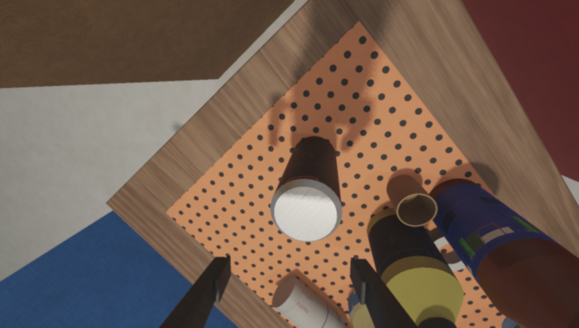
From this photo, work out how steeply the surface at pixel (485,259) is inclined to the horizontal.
89 deg

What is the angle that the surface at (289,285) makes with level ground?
90 deg

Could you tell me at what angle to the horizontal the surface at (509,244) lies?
90 deg

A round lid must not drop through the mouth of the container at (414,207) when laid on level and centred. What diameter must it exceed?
1.4 in

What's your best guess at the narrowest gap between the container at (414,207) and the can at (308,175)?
2.7 in

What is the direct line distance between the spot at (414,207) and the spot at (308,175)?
6.9 in

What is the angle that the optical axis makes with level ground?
68 deg

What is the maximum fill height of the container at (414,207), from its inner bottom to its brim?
1.8 in

